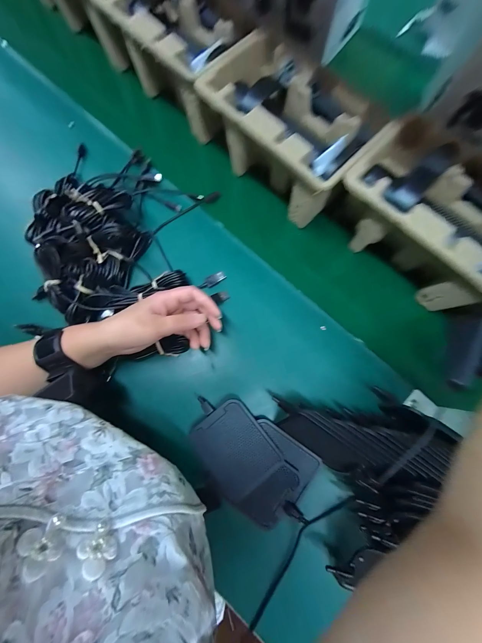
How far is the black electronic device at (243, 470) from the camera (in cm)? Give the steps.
Opposite edges: (199, 398), (282, 504)
True span ≈ 16.7 cm
Apparent span = sqrt((282 - 199)^2 + (504 - 398)^2) = 135 px
Focal length ≈ 240 px
Distance from the camera = focal length * true span / apparent span = 240 * 16.7 / 135 = 29.7 cm
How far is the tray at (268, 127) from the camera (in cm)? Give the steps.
Opposite edges: (195, 79), (341, 180)
True span ≈ 25.6 cm
Apparent span = sqrt((341 - 195)^2 + (180 - 79)^2) = 178 px
Distance from the camera = focal length * true span / apparent span = 240 * 25.6 / 178 = 34.5 cm
